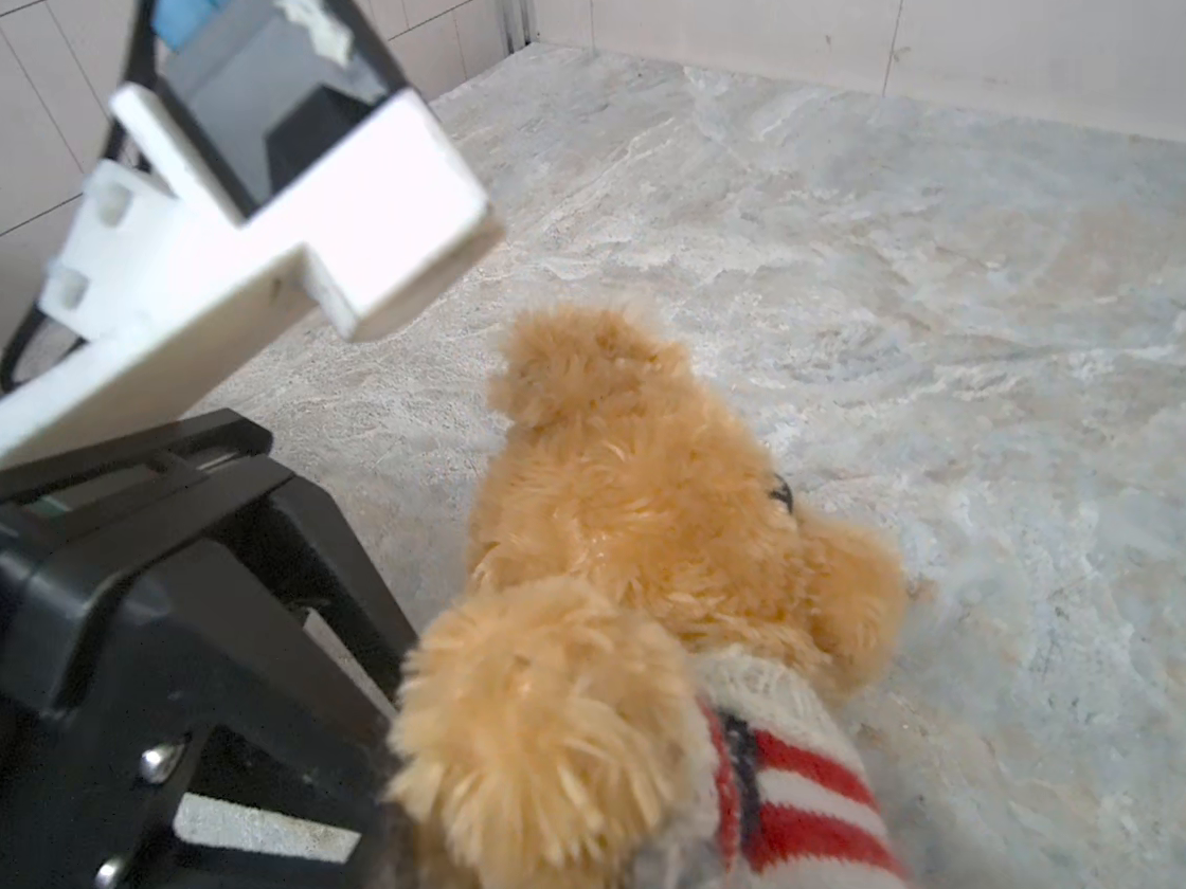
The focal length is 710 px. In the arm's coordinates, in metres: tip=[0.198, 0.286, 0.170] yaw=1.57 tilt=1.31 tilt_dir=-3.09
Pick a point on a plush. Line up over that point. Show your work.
Plush: pixel (663, 510)
Going straight down, the gripper lands at: (493, 843)
Gap right in the image ≈ 0.034 m
Gap up in the image ≈ 0.074 m
Image right, in the arm's axes = (cos(yaw), sin(yaw)) = (cos(1.57), sin(1.57)) = (0.001, 1.000)
Image up, in the arm's axes = (-sin(yaw), cos(yaw)) = (-1.000, 0.001)
Move = gap right × image right + gap up × image up = 0.034 × (0.001, 1.000) + 0.074 × (-1.000, 0.001) = (-0.074, 0.034) m
Goal = tip + move = (0.198, 0.286) + (-0.074, 0.034) = (0.124, 0.320) m
Length of the move = √((-0.074)² + 0.034²) = 0.081 m
Lined up before the move (within 0.02 m)? 0.081 ≥ 0.02, so no
